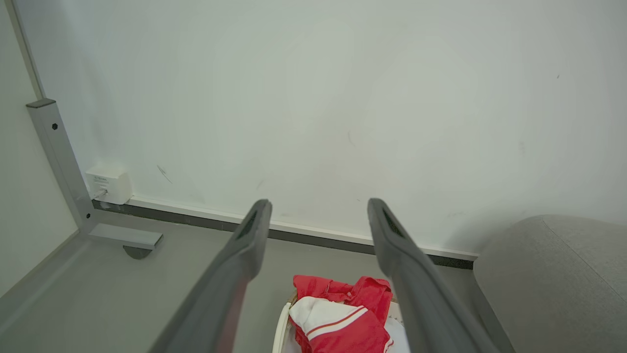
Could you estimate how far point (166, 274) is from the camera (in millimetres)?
596

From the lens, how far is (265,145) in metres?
0.60

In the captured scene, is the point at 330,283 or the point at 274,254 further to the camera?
the point at 274,254

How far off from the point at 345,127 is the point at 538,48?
0.42 m

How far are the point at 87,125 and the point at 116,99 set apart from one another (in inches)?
4.98

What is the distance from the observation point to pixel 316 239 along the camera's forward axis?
2.501ft

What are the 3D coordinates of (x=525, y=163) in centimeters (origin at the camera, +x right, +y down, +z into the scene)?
(54.8, -6.0, 60.2)

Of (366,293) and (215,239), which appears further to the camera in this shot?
(215,239)

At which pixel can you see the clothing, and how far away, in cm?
(343, 314), 43.2 cm

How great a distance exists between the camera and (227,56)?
49.9 cm

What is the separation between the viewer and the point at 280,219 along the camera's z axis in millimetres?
727

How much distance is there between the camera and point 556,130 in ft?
1.81

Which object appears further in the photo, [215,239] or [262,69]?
[215,239]

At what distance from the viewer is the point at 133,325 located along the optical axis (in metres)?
0.49

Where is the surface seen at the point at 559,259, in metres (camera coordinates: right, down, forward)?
(0.487, 0.145, 0.452)

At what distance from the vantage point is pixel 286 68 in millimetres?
508

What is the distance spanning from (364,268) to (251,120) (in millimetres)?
536

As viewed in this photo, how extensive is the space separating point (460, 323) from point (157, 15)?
655 mm
